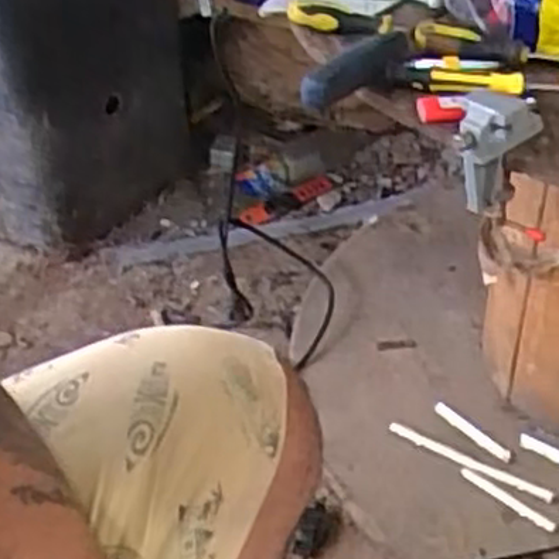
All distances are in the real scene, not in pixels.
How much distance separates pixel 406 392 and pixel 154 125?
0.544 meters

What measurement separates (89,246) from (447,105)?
0.808 m

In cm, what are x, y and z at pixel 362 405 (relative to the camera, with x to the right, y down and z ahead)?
(9.4, 14.1, 107.5)

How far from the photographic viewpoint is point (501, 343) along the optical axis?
1.063 m

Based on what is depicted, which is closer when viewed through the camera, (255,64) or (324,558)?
(324,558)

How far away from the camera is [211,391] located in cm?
44.2

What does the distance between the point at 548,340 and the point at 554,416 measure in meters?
0.101

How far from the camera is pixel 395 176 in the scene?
1484mm

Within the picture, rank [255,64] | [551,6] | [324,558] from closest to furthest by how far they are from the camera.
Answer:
1. [551,6]
2. [324,558]
3. [255,64]

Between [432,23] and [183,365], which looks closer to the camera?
[183,365]

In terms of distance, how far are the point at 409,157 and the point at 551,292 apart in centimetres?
60.2

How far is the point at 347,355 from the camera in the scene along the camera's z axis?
1.128 meters

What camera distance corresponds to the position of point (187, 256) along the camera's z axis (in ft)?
4.376

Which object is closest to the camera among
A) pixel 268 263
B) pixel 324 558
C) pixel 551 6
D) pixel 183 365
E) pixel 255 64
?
pixel 183 365

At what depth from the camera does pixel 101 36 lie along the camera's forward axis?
1.228 meters

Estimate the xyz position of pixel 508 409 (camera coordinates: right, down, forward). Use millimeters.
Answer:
(254, 144, 1049)

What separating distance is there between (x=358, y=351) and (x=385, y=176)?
43.6 centimetres

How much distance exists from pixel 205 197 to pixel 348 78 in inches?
30.35

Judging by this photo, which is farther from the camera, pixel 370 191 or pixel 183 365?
pixel 370 191

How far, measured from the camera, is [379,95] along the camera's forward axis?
2.149ft

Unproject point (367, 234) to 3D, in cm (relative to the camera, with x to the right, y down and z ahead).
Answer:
(12.3, -6.3, 132.7)

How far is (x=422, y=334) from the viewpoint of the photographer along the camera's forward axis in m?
1.138

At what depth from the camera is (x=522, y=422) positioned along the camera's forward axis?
103.7 centimetres
